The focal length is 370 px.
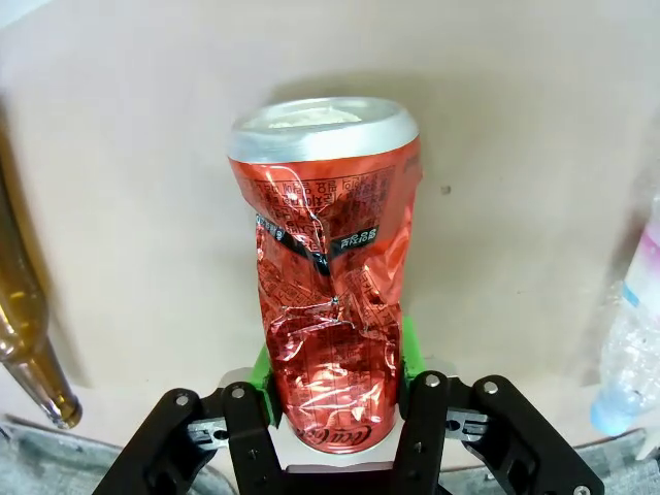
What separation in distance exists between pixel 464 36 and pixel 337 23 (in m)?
0.041

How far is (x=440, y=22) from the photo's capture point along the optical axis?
9.9cm

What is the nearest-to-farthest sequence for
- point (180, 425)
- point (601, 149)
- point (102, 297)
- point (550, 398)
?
point (180, 425) < point (601, 149) < point (102, 297) < point (550, 398)

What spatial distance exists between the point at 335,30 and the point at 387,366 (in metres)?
0.109

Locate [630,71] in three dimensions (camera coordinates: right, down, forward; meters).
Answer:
(0.114, -0.069, 0.097)

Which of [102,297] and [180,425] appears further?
[102,297]

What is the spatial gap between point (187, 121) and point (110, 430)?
0.849ft

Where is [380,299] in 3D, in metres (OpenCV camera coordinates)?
(0.015, 0.013, 0.111)

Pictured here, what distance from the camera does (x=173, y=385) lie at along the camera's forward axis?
199mm

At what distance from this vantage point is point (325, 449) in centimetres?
13.4

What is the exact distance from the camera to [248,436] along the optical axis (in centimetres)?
9.0

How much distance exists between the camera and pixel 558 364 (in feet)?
0.583

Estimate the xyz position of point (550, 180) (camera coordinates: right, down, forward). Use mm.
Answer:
(83, -28, 125)

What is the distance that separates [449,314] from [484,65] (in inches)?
4.08

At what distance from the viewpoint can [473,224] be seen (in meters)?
0.136

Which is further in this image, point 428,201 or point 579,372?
point 579,372

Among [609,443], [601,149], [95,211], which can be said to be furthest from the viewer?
[609,443]

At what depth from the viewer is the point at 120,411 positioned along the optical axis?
0.735 ft

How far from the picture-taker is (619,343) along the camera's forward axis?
0.489ft

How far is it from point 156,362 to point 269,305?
117 mm

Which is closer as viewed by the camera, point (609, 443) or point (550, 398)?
point (550, 398)

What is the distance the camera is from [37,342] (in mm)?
149
